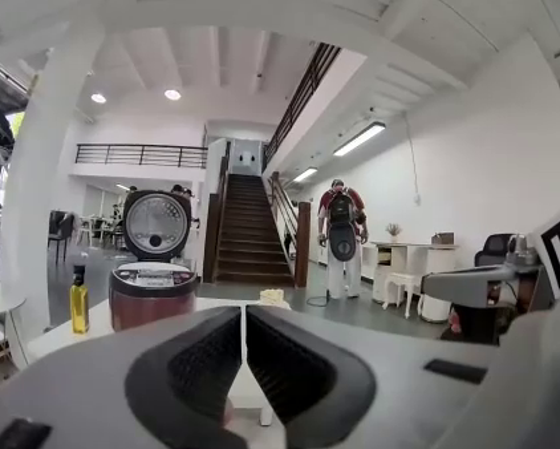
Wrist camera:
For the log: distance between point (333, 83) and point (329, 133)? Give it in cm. 116.6 centimeters
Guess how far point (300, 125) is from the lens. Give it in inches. 125.0 inches
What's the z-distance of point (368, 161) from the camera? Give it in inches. 134.8 inches
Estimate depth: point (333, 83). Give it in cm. 202.6 centimeters
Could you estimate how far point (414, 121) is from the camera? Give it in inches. 93.9 inches
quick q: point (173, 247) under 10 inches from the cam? no
